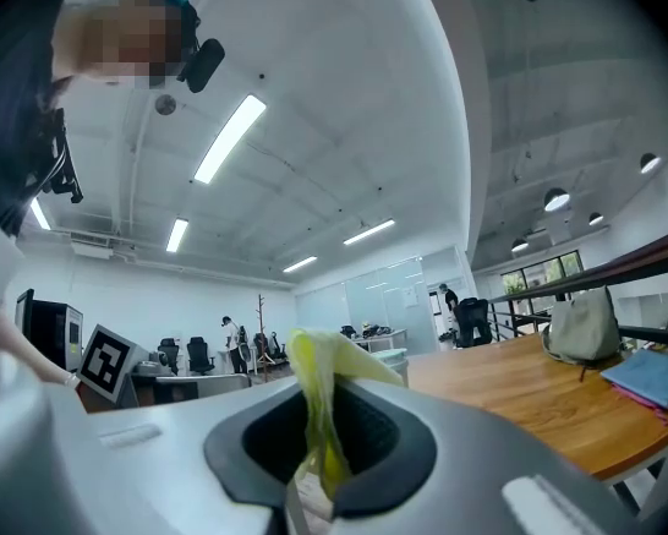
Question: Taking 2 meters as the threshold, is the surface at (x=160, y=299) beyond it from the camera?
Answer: yes

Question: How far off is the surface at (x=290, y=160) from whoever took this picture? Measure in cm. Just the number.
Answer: 295.7

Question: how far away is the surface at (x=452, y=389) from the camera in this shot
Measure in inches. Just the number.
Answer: 17.8

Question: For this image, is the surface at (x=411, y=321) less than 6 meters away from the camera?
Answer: yes

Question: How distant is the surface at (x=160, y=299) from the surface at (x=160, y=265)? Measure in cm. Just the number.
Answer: 82.3

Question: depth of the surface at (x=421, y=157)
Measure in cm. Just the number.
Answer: 310.0

